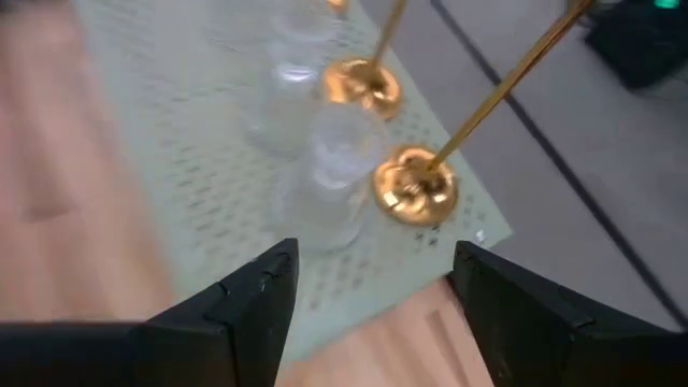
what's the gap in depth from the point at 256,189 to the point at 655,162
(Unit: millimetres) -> 1646
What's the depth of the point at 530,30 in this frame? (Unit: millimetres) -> 2104
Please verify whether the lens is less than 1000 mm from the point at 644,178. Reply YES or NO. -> NO
